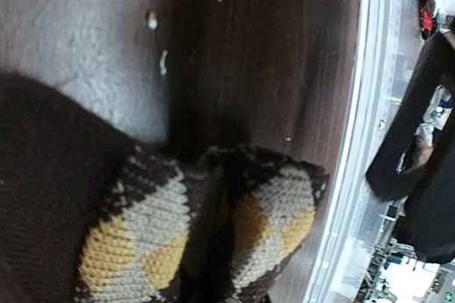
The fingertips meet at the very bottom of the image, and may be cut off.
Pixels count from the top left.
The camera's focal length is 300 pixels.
<question>How much lateral travel brings the tool tip in line with the patterned fabric located at (x=201, y=268)?</question>
<answer>0.010m left.</answer>
<question>What distance separates the patterned fabric located at (x=201, y=268) from the camera?
A. 0.078m
B. 0.126m</question>
<answer>A.</answer>
